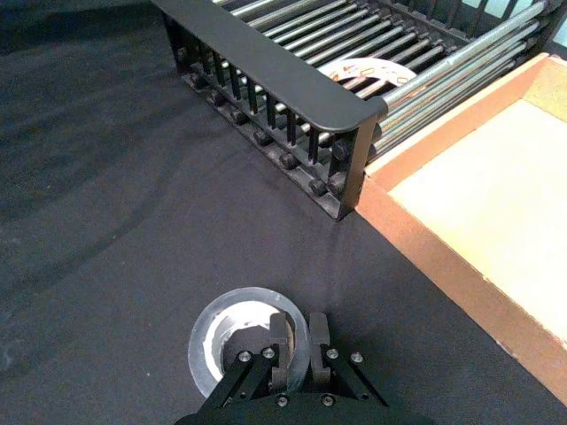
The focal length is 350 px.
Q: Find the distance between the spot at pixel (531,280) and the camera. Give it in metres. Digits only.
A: 0.205
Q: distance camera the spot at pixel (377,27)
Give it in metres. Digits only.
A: 0.350
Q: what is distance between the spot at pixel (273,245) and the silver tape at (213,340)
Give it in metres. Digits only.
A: 0.070
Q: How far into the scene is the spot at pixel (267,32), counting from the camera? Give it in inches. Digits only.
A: 13.6
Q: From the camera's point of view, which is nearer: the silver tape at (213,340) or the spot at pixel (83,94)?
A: silver tape at (213,340)
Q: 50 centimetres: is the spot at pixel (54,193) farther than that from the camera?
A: No.
